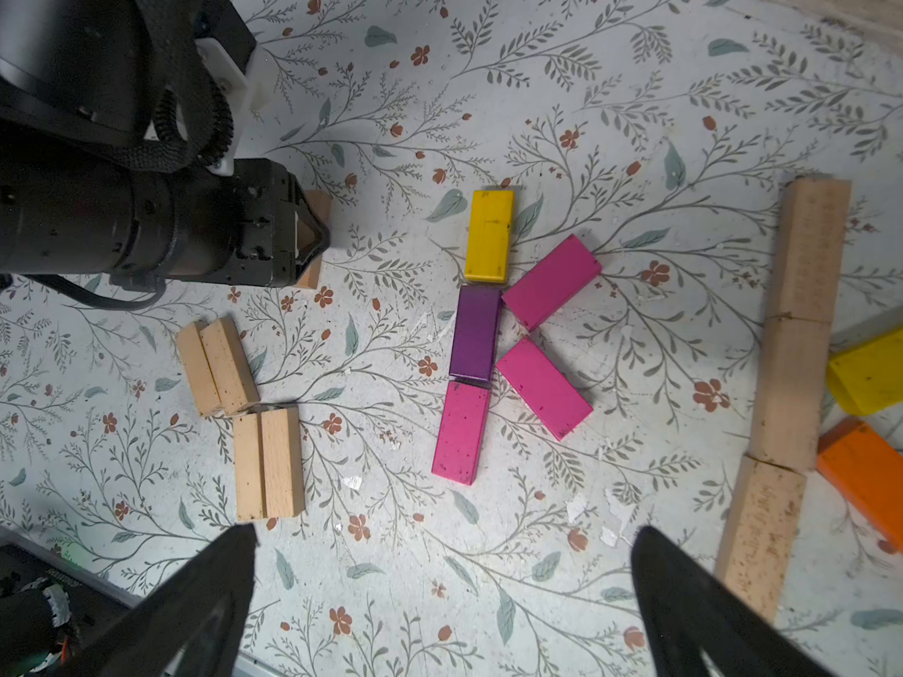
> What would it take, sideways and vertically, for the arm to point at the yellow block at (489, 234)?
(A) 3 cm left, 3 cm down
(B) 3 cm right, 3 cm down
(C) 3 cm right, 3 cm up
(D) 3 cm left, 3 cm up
C
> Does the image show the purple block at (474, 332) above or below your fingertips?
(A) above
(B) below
A
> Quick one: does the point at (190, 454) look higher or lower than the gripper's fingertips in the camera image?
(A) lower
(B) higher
B
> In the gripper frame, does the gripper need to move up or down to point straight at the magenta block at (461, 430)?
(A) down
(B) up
A
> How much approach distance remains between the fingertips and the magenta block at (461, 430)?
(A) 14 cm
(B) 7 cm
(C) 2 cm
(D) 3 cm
A
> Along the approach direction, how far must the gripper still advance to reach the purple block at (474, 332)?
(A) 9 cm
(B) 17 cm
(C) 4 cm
B
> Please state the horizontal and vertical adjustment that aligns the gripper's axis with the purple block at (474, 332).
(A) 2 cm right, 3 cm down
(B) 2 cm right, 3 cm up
A
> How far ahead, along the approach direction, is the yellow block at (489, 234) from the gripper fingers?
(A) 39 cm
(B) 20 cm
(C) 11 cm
B
